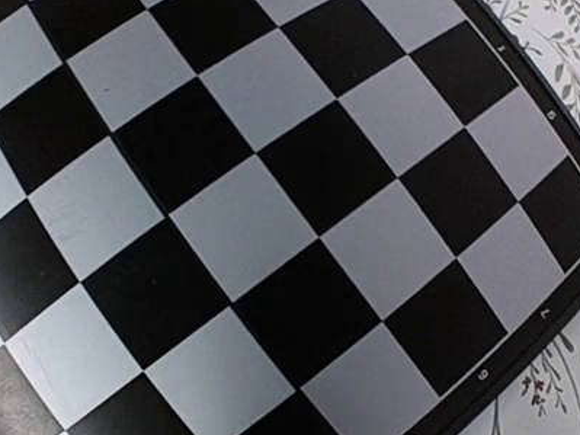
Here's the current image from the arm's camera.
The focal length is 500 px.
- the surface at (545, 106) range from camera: 6.5 inches.
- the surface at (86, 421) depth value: 5.1 inches.
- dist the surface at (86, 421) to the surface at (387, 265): 4.0 inches.
